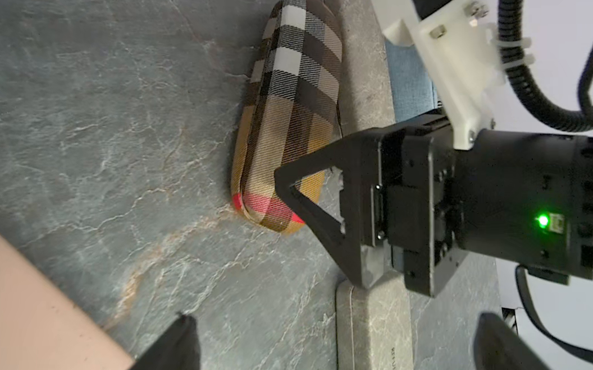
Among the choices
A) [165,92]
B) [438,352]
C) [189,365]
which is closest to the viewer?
[189,365]

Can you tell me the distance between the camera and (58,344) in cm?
16.5

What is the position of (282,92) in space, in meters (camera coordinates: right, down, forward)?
(-0.008, -0.057, 0.240)

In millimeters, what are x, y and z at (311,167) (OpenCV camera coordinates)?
(8, -9, 181)

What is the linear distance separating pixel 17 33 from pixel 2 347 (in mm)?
119

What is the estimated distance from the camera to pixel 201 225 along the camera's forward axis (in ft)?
0.787

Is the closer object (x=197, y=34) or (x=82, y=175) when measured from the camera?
(x=82, y=175)

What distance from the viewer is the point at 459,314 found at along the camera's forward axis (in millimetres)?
518

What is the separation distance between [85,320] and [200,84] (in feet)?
0.425

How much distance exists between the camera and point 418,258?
5.97 inches

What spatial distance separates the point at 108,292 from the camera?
0.205 m

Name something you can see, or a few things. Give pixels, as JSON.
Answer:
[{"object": "plaid glasses case", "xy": [292, 105]}]

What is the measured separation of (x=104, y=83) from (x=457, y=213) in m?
0.180

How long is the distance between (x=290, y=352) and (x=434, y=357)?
0.246 meters

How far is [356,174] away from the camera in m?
0.152

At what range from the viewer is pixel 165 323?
22.5cm

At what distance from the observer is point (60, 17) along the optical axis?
0.183 m

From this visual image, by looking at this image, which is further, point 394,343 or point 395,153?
point 394,343
